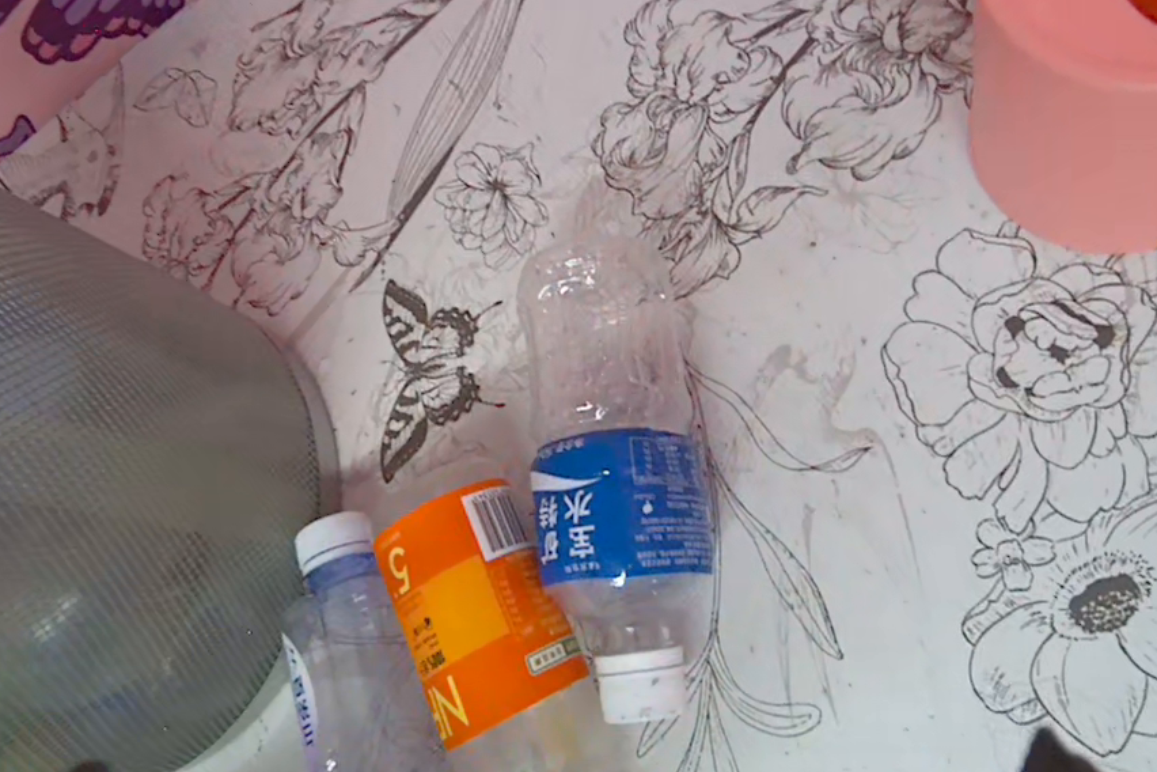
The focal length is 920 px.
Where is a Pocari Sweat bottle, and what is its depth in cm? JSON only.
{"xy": [615, 473], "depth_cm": 31.8}
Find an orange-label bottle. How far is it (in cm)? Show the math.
Pixel: (499, 655)
Endpoints: (407, 641), (540, 581)
Apparent size = √((540 - 407)² + (641 - 581)²) = 146 px
True size ≈ 5.2 cm
Distance from the camera = focal length · true size / apparent size = 920 · 5.2 / 146 = 32.8 cm
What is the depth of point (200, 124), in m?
0.54
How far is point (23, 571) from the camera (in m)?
0.28
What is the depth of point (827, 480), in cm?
35.2
